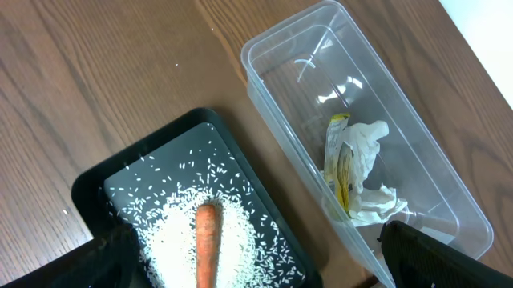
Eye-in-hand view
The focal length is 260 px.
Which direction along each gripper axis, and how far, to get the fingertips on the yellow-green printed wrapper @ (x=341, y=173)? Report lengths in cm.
Move 9.5 centimetres to the right, 8.8 centimetres down and 18.3 centimetres forward.
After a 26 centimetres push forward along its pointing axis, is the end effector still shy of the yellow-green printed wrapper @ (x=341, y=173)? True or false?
False
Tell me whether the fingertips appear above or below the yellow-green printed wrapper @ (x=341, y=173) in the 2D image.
The fingertips appear below the yellow-green printed wrapper @ (x=341, y=173) in the 2D image.
